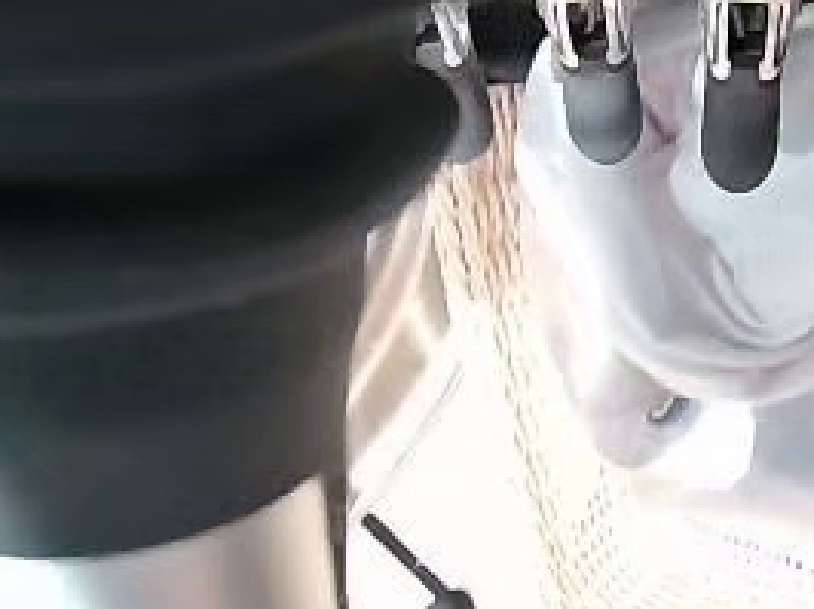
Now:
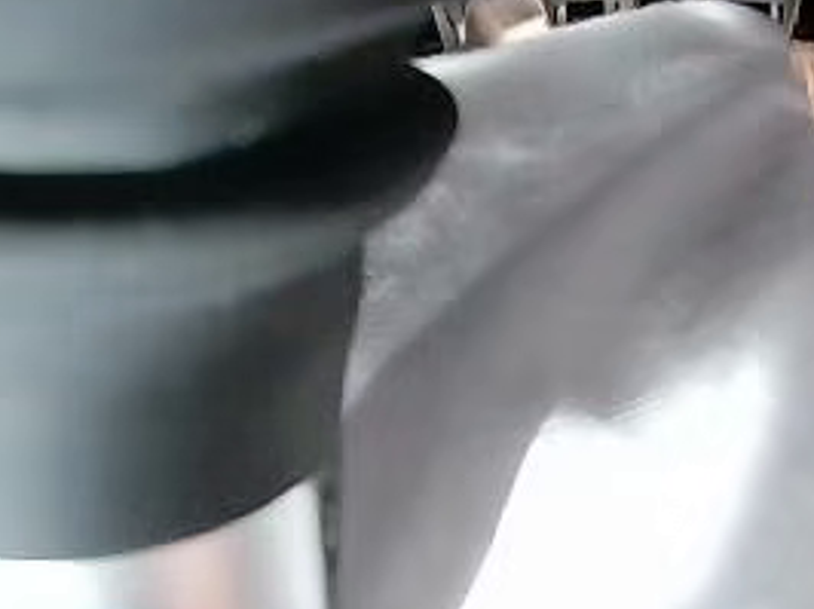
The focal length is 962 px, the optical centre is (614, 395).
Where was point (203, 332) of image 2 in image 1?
on the gripper
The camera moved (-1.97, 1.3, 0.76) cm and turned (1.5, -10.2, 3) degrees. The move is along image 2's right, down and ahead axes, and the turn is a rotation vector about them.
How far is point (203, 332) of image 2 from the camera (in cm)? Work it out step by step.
Match in image 1: it moves with the camera, so can't triangulate
Depth by eye ≈ 5.8 cm
